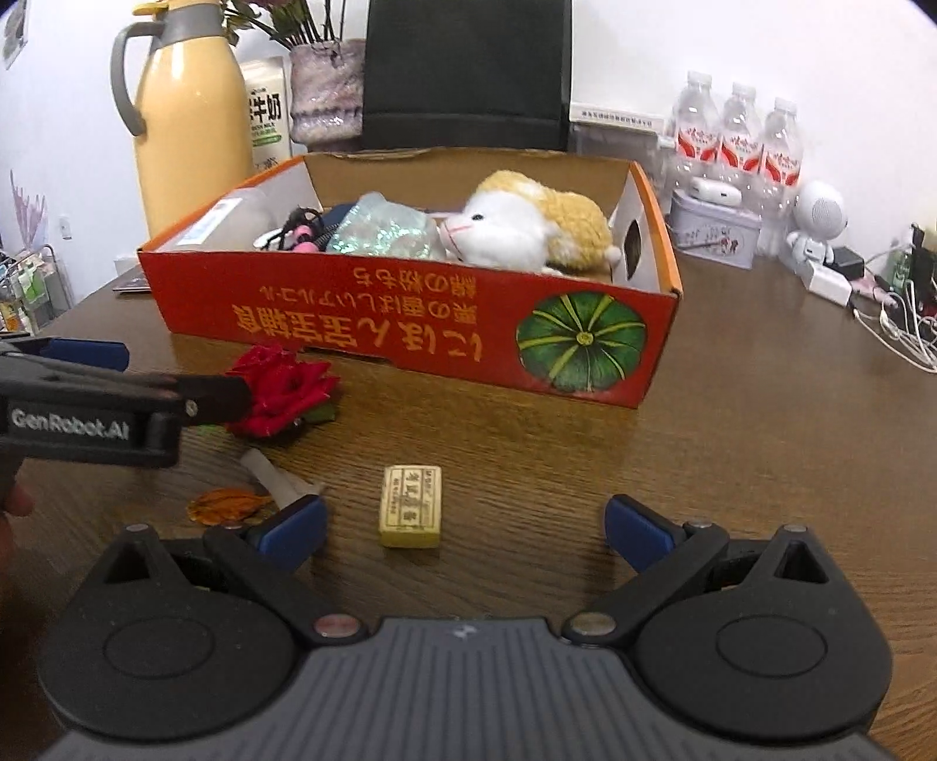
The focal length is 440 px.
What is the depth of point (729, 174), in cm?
42.6
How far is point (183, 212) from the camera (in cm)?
35.2
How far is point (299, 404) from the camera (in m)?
0.18
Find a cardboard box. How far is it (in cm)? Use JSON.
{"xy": [571, 336], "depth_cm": 19.1}
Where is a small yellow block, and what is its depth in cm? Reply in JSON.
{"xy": [411, 495], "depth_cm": 15.5}
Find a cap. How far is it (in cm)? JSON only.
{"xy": [694, 78], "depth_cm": 38.5}
